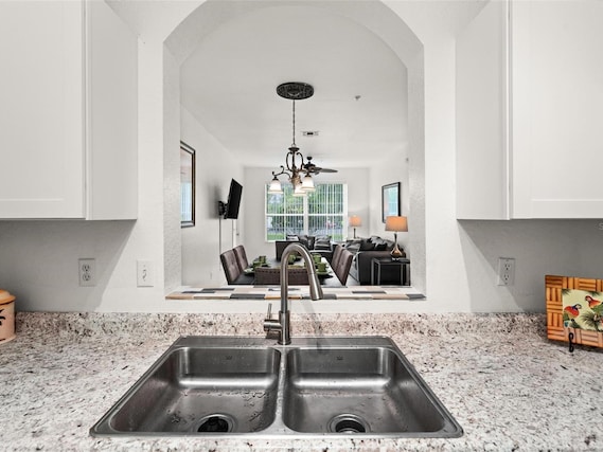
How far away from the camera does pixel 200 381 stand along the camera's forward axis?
4.20 ft

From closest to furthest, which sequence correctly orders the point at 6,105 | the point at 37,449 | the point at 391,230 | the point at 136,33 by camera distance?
the point at 37,449, the point at 6,105, the point at 136,33, the point at 391,230

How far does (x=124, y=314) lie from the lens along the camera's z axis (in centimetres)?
145

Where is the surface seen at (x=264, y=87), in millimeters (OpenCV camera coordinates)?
(-352, -1313, 3299)

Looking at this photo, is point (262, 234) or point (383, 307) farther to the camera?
point (262, 234)

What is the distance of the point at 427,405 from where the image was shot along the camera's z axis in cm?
96

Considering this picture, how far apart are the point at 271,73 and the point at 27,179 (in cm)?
228

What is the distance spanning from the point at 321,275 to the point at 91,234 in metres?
2.17

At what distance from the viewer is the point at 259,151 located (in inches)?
261

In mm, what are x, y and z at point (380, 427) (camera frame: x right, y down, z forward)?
(244, 618, 1076)

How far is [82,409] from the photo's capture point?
884mm

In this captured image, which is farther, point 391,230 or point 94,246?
point 391,230

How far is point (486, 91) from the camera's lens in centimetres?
124

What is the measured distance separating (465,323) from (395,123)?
370 cm

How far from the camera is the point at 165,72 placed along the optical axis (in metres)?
1.48

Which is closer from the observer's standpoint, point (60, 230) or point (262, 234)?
point (60, 230)

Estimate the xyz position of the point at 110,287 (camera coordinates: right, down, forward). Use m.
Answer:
(-0.80, 0.26, 1.46)

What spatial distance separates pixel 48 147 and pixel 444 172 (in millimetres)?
1451

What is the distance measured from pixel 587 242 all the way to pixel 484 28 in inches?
38.7

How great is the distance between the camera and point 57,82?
3.63 ft

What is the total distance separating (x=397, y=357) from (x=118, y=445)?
0.88 m

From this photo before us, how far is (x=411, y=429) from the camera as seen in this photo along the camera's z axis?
1.02 metres

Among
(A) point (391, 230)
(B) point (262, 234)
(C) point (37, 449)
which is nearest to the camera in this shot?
(C) point (37, 449)
